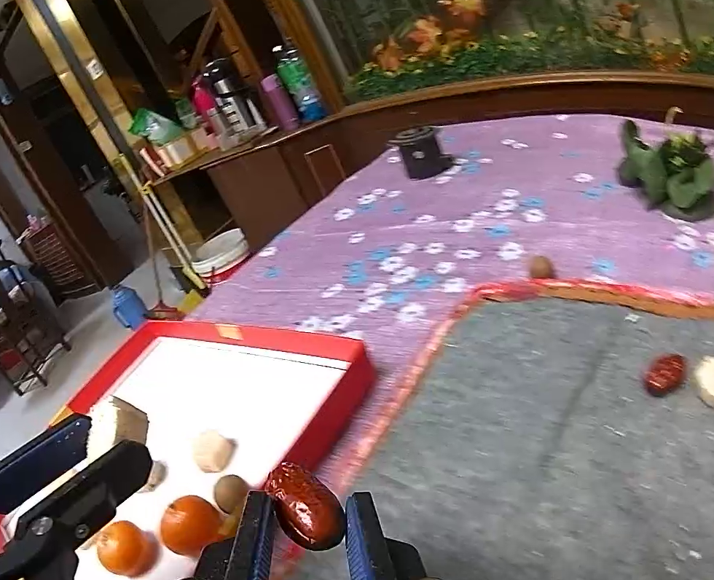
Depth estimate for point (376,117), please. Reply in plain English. It's 148.6 centimetres away.
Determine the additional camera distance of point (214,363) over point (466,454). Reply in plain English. Point (214,363) sits 14.3 centimetres further back.
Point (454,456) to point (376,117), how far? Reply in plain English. Roughly 144.2 centimetres in a straight line.
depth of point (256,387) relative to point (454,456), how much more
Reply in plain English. Looks like 9.8 centimetres.
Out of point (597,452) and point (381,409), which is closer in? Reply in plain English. That's point (597,452).
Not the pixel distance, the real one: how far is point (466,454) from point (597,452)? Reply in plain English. It comes to 7.1 centimetres.
